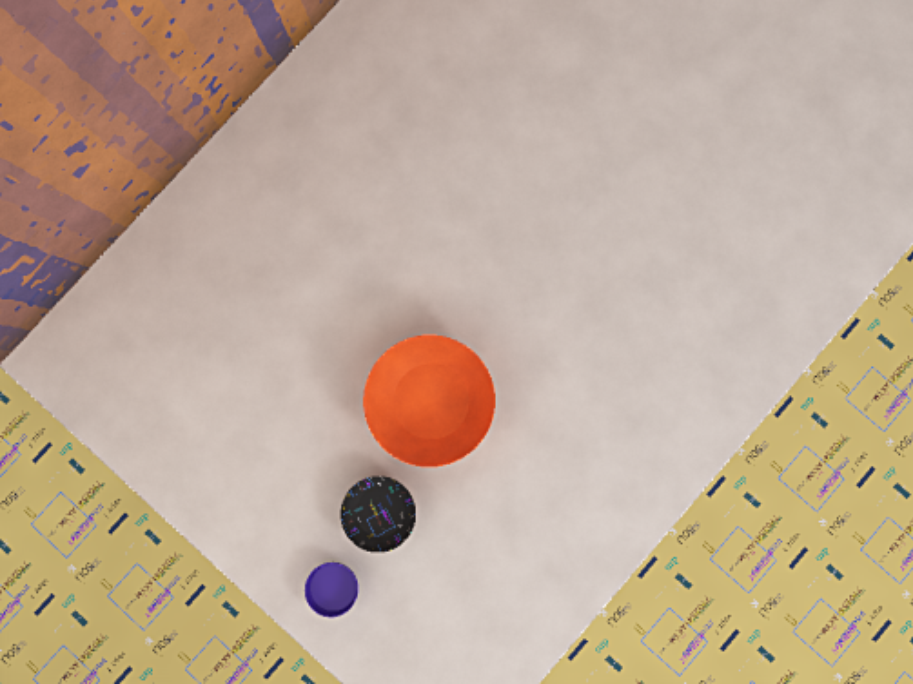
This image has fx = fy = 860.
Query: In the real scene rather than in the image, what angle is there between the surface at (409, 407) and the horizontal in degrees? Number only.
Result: 0
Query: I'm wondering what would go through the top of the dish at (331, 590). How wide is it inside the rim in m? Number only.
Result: 0.063
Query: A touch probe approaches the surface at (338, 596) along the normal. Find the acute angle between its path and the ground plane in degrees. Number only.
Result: 89
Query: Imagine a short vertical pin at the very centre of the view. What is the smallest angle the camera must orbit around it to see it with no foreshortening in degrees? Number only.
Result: 85
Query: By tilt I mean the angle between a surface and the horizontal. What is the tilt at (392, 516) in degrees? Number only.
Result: 1
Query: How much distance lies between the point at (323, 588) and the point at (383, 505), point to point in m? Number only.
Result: 0.126
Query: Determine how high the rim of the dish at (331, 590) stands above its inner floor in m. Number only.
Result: 0.017
